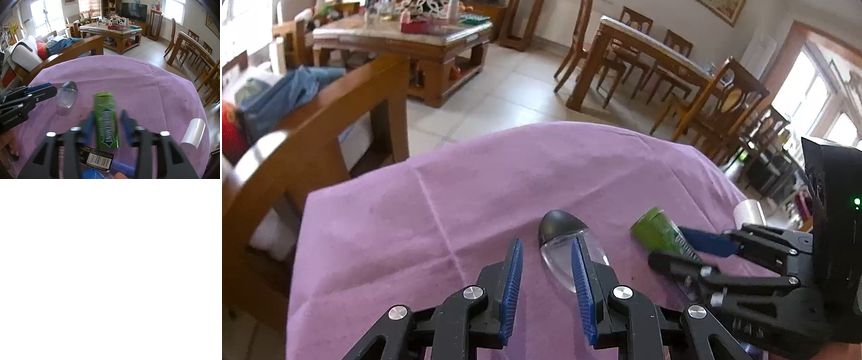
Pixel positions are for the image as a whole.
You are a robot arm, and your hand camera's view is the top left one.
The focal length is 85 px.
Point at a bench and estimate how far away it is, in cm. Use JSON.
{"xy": [97, 43], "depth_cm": 77.0}
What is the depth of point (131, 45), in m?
1.574
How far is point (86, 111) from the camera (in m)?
0.141
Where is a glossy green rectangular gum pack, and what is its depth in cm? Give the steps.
Location: (106, 121)
Edge pixels: (95, 121), (117, 119)
Span in pixels = sqrt((117 - 95)**2 + (121 - 119)**2) = 22 px
True span ~ 2.7 cm
Distance from the camera = focal length * true span / span in pixels = 85 * 2.7 / 22 = 10.4 cm
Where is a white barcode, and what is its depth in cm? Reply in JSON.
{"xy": [96, 157], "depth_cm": 8.2}
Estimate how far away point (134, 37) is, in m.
1.733
